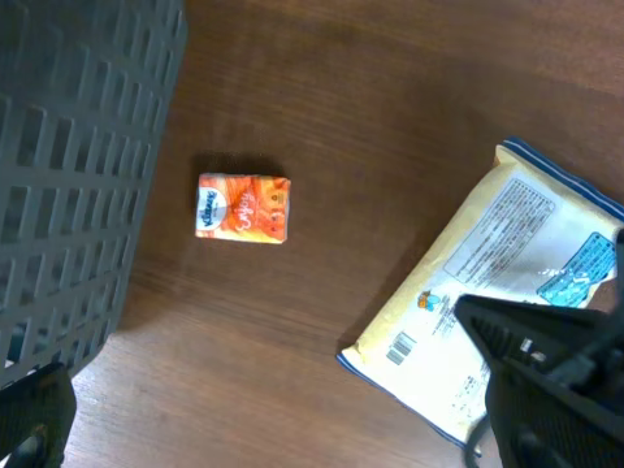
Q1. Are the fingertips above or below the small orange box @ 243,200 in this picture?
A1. The fingertips appear below the small orange box @ 243,200 in the picture.

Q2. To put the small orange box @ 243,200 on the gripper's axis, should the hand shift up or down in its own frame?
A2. Move the gripper down.

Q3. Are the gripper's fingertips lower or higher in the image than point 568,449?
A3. In the image, the gripper's fingertips appear higher than point 568,449.

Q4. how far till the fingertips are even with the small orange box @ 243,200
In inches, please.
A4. Around 9.8 inches forward.

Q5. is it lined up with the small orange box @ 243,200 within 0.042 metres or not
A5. No

